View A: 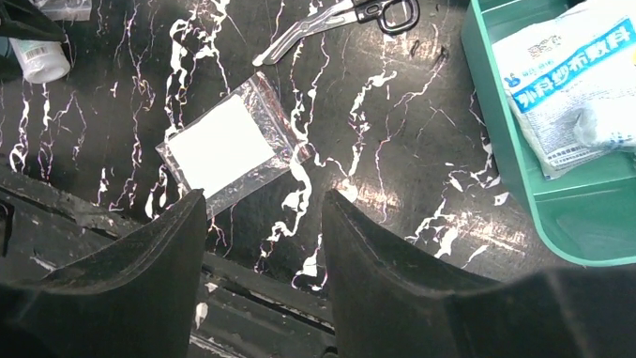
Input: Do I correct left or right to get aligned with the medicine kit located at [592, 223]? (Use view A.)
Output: right
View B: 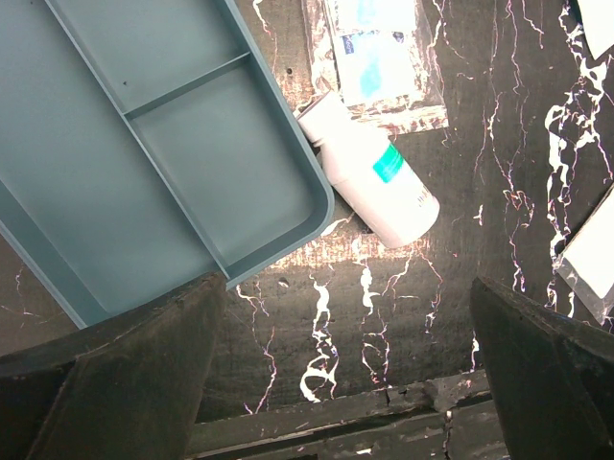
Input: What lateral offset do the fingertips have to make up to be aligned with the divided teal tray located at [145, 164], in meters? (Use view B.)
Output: 0.117 meters to the left
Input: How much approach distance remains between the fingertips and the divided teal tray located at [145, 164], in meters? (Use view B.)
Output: 0.101 meters
